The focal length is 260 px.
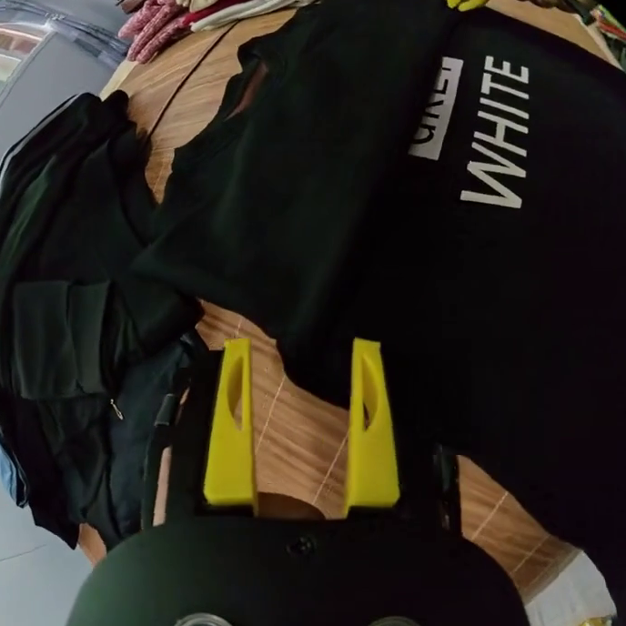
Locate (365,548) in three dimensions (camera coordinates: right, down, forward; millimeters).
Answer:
(12, 50, 40)

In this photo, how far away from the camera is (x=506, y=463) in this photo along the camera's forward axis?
135 millimetres

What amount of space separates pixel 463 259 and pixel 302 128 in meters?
0.20

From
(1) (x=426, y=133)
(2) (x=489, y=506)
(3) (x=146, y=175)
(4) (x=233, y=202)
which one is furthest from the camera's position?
(3) (x=146, y=175)

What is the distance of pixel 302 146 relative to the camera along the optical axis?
225 mm

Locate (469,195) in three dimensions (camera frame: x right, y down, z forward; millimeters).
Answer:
(122, -95, 171)

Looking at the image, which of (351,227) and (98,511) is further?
(98,511)

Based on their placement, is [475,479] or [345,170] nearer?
[475,479]

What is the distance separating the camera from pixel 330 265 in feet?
0.66

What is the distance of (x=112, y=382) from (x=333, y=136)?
35.5 cm

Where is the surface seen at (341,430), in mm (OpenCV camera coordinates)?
(25, 97, 198)

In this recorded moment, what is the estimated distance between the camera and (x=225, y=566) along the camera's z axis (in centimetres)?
3.4

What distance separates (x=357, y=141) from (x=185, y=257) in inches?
7.85

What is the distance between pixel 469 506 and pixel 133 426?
362mm

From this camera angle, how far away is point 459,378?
159 millimetres

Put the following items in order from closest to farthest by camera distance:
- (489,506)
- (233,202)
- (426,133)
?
(489,506)
(426,133)
(233,202)

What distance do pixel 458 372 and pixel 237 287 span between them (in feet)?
0.64

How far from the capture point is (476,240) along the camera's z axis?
167mm

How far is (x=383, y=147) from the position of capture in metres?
0.19

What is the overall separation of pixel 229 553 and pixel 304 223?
22.3 centimetres

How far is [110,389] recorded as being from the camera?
0.787 ft

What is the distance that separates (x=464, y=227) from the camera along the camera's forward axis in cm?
17.1

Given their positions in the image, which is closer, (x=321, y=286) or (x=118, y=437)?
(x=321, y=286)
